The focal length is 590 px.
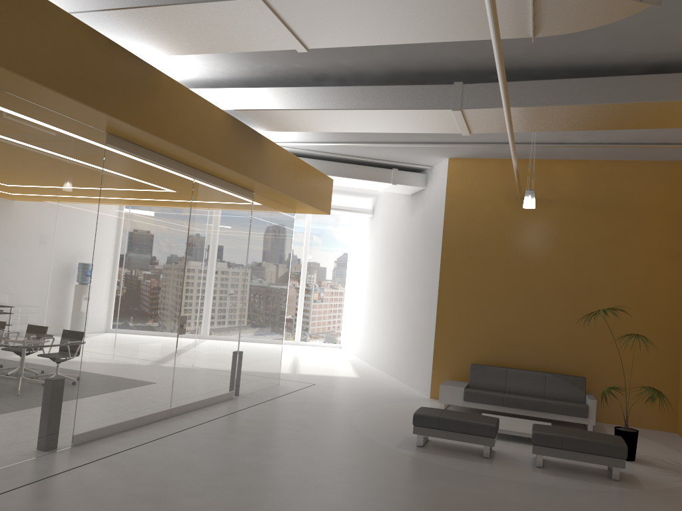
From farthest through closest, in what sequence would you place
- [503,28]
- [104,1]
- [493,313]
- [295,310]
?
[295,310] > [493,313] > [104,1] > [503,28]

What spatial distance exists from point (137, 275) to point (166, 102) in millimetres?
2007

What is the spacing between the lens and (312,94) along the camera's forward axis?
732 centimetres

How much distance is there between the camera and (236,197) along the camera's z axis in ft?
29.5

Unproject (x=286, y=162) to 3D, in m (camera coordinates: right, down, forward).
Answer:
(-0.87, -1.48, 9.40)

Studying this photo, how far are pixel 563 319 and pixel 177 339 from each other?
6.52 metres

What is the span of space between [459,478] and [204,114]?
5031 mm

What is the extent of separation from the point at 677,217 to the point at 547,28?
6514 mm

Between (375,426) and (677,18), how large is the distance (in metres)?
5.91

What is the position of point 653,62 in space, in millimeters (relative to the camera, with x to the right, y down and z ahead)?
(3269, -2023, 6174)

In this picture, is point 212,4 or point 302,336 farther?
point 302,336

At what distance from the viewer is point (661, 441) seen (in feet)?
29.1

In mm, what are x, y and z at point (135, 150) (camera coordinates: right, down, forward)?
(-2330, -1197, 6697)

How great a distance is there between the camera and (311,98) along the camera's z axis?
24.0 feet

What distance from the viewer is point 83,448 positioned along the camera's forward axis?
6055 millimetres

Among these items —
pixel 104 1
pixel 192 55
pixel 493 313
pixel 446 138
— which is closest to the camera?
pixel 104 1

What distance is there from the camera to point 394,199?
14.5 meters

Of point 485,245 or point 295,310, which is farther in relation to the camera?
point 295,310

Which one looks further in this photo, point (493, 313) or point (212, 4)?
point (493, 313)

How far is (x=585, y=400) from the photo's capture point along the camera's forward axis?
31.5ft

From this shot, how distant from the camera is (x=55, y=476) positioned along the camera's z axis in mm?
5165

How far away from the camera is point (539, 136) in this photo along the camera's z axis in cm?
919

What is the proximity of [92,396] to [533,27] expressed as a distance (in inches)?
220
